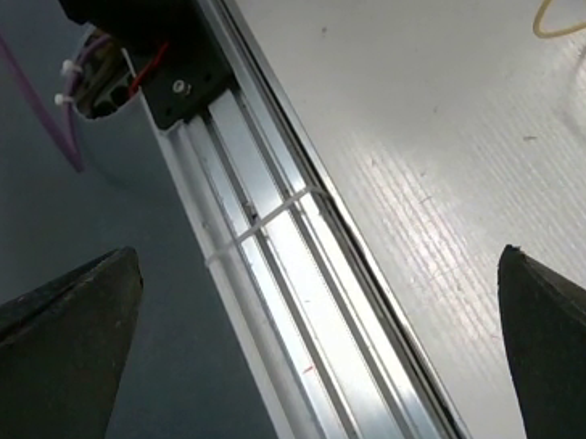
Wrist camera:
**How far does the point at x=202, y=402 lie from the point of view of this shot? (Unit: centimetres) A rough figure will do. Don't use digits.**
Forty-one centimetres.

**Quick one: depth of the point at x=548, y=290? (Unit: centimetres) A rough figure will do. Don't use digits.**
Eleven centimetres.

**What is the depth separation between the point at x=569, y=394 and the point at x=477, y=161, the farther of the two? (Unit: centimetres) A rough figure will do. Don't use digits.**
Twenty-four centimetres.

